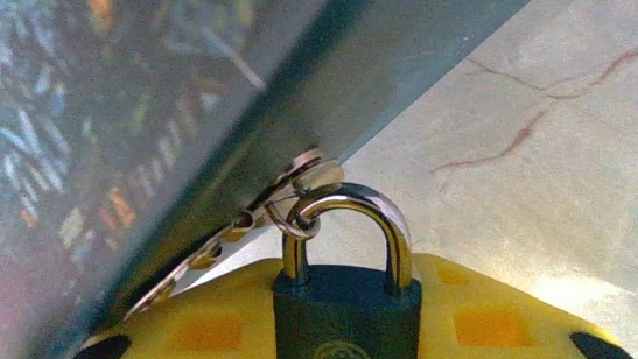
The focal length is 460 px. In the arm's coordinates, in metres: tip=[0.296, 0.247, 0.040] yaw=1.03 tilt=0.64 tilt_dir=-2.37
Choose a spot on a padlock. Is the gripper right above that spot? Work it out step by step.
Padlock: at (346, 344)
Where the gripper would land: (413, 222)
Offset right in the image ≈ 0.013 m, after correcting for the viewing angle (in raw pixels, the point is left of the landing spot)
Offset up in the image ≈ 0.004 m
Image right, in the arm's axes = (cos(yaw), sin(yaw)) = (cos(1.03), sin(1.03)) = (0.515, 0.857)
Image up, in the arm's axes = (-sin(yaw), cos(yaw)) = (-0.857, 0.515)
Move = offset right × image right + offset up × image up = 0.013 × (0.515, 0.857) + 0.004 × (-0.857, 0.515) = (0.003, 0.013) m
Goal = tip + move = (0.296, 0.247) + (0.003, 0.013) = (0.299, 0.260) m
Distance to move = √(0.003² + 0.013²) = 0.013 m
Lined up (within 0.02 m)? 0.013 < 0.02, so yes
